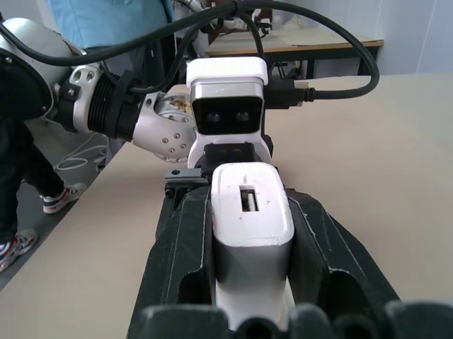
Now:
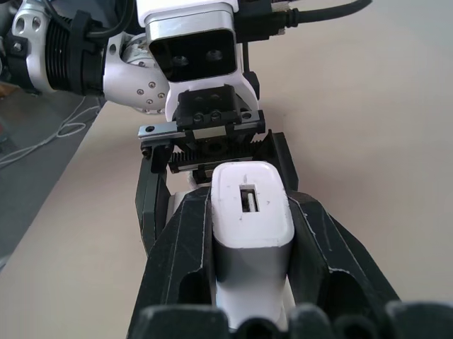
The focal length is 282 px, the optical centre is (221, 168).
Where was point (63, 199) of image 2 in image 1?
[76, 228]
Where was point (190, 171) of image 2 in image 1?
hidden
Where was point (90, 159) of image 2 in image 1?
[106, 194]
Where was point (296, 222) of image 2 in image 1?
on the gripper
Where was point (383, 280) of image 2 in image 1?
on the gripper
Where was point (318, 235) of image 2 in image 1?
on the gripper
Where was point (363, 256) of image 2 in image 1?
on the gripper
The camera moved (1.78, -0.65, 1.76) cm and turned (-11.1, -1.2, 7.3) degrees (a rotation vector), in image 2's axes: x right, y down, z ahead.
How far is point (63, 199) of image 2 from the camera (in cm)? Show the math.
Match in image 1: (76, 228)
Lens distortion: small
Corrected for the turn = (76, 228) rotated by (11.1, 1.2, -7.3) degrees = (92, 189)
Shift in x = 92 − 63 = 29 px
Pixels from centre = 92 − 221 = -129 px
Depth = (focal length × move right − pixels from centre × move ahead) ÷ shift = (282 × 1.78 − (-129) × 1.76) ÷ 29 = (501.96 − (-227.04)) ÷ 29 = 729 ÷ 29 = 25.1 cm
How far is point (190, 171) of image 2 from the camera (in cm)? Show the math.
Match in image 1: hidden, so can't triangulate
Depth ≈ 18.8 cm
